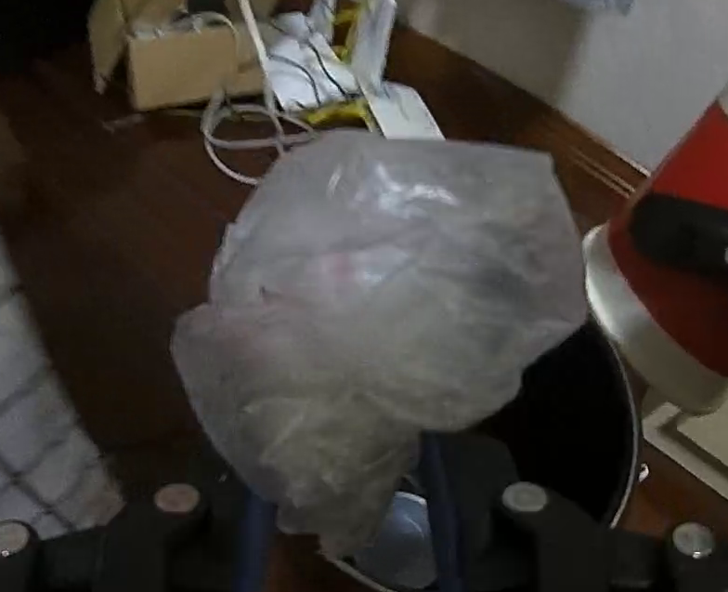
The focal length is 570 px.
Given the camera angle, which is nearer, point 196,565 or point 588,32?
point 196,565

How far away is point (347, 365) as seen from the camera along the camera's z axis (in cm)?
9.3

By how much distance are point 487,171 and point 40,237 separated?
62.5 cm

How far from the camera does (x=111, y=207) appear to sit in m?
0.627

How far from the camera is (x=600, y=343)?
1.121ft

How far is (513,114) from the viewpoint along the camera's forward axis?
82.4 centimetres

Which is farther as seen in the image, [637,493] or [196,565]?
[637,493]

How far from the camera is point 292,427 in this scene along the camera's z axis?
0.089 metres

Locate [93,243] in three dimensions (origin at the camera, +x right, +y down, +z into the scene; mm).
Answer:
(-307, -56, 592)

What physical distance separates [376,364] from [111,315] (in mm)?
524

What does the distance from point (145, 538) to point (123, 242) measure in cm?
59.2

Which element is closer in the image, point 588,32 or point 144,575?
point 144,575

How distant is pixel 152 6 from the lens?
80.2 cm

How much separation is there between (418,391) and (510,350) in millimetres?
18

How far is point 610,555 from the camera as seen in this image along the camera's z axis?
0.071 metres

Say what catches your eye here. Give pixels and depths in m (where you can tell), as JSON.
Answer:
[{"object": "dark round trash bin", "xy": [588, 448], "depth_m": 0.350}, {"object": "crumpled clear plastic bag", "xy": [380, 327]}]

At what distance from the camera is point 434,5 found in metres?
0.796

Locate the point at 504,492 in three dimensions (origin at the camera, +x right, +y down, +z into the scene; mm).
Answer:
(22, 31, 83)
